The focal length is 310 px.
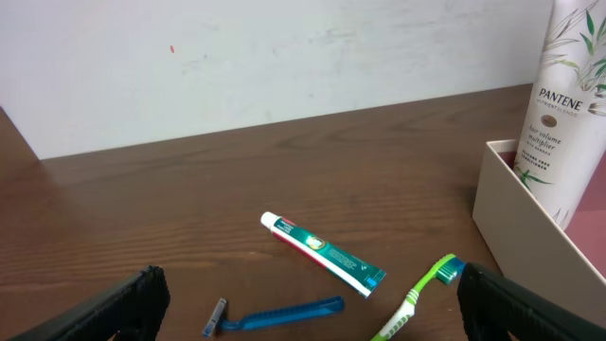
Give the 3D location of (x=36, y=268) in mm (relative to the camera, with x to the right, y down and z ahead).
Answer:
(-321, 116, 363)

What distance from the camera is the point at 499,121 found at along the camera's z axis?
19.27 inches

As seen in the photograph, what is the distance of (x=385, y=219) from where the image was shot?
0.345m

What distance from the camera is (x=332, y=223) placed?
354mm

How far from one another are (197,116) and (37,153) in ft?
1.161

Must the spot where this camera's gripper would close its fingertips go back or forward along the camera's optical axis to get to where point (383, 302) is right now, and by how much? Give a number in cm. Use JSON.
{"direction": "forward", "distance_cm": 16.6}

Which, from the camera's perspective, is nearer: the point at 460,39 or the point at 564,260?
the point at 564,260

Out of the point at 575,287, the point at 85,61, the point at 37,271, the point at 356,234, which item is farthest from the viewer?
the point at 85,61

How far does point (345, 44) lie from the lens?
54.5 centimetres

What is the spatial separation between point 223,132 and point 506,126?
49.6 cm

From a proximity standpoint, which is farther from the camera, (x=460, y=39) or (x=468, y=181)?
(x=460, y=39)

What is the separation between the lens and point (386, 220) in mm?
343

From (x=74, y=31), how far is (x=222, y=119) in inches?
11.02

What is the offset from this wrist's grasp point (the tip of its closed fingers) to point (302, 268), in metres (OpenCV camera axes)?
(-0.002, 0.062, 0.209)

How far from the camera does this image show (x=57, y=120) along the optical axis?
59.7cm

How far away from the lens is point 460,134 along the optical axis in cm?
47.7

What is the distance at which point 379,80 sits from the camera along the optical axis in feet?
1.907

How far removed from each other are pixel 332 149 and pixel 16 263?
445 millimetres

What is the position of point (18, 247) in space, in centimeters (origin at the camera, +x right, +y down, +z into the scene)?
(-37.9, 10.0, 40.2)

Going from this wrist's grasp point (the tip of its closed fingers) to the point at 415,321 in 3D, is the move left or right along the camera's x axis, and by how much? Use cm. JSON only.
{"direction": "right", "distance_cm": 8.8}

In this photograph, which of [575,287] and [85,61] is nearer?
[575,287]

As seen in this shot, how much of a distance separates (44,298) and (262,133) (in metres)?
0.387

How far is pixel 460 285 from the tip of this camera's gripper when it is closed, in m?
0.050

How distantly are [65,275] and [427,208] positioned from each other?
41.8 centimetres

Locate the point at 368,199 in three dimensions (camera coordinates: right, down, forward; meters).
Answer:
(0.078, 0.034, 0.378)

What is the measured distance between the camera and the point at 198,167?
0.511 metres

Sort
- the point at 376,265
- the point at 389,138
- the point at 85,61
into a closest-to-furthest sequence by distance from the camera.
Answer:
1. the point at 376,265
2. the point at 389,138
3. the point at 85,61
